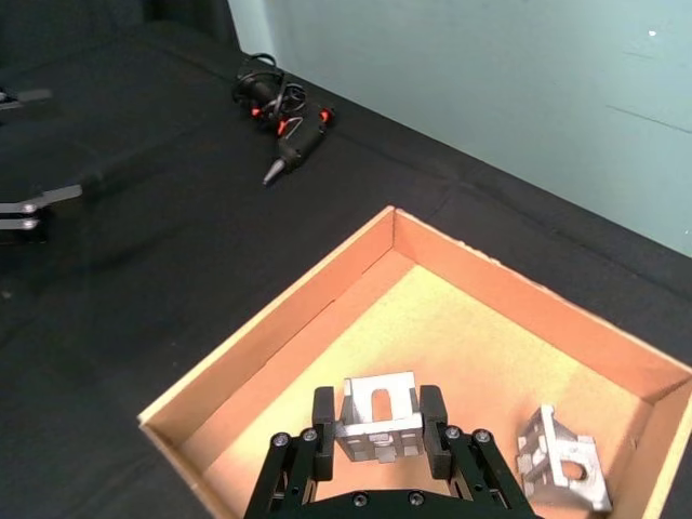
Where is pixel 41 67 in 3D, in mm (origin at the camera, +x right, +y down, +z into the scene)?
(-394, -251, 548)

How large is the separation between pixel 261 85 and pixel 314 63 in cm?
54.3

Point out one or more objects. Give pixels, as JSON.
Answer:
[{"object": "angle iron", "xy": [380, 402]}]

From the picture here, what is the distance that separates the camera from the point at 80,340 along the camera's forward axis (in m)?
0.281

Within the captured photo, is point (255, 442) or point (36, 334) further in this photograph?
point (36, 334)

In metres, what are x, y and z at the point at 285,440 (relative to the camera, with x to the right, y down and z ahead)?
(-0.019, 0.058, 0.137)

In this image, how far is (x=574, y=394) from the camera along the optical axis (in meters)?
0.246

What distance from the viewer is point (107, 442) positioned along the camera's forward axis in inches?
9.38

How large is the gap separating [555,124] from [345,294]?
0.480m

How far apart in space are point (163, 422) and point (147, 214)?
0.668ft

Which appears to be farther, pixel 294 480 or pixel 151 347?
pixel 151 347

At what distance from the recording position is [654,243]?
12.55 inches

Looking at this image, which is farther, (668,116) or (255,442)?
(668,116)

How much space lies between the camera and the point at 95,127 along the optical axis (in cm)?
45.2

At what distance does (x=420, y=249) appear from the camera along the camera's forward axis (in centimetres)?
30.2

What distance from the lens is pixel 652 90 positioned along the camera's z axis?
0.495 m

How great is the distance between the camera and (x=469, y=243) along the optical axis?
0.328 meters

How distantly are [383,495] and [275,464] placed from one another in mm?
40
